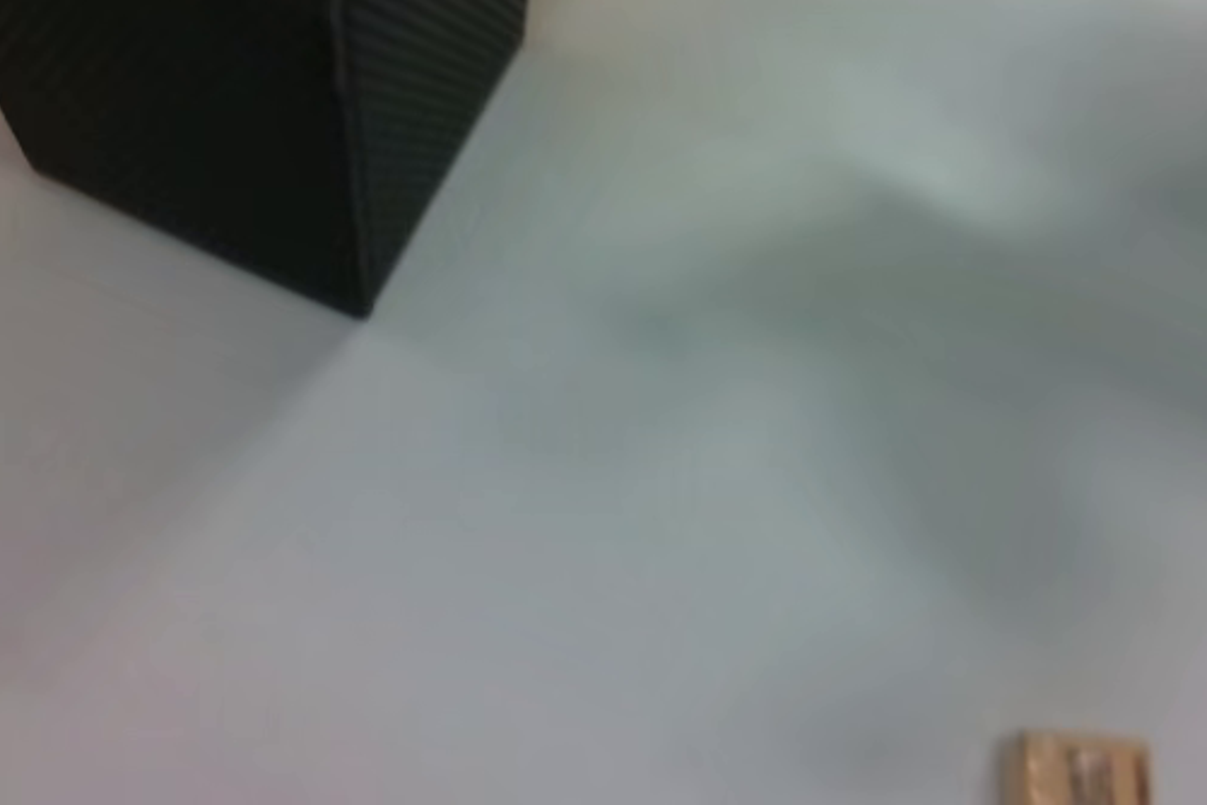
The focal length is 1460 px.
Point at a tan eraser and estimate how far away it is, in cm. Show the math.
Pixel: (1080, 772)
Edges: (998, 767), (1150, 767)
Span in the image = 1150 - 998 = 152 px
Physical span ≈ 2.5 cm
Depth = focal length × physical span / span in the image = 1460 × 2.5 / 152 = 24.0 cm
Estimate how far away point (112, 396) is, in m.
0.265
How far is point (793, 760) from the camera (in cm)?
24.9
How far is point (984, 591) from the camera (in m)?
0.265
